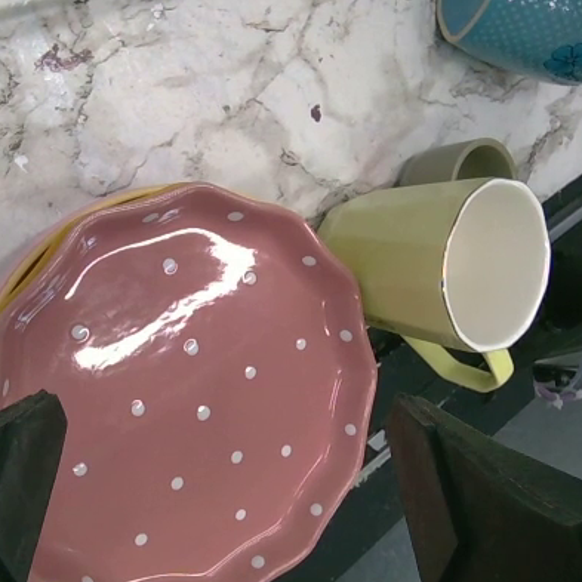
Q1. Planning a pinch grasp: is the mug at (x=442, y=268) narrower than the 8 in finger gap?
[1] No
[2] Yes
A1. [2]

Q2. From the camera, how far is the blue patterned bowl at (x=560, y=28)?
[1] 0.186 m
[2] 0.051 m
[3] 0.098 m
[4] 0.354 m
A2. [4]

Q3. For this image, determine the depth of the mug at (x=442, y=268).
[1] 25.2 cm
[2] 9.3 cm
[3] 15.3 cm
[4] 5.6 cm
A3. [1]

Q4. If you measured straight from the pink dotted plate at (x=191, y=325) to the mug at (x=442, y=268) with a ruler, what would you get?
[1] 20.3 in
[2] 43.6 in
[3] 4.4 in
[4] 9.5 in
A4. [3]

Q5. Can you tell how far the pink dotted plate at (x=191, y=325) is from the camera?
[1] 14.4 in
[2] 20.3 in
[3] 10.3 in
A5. [3]

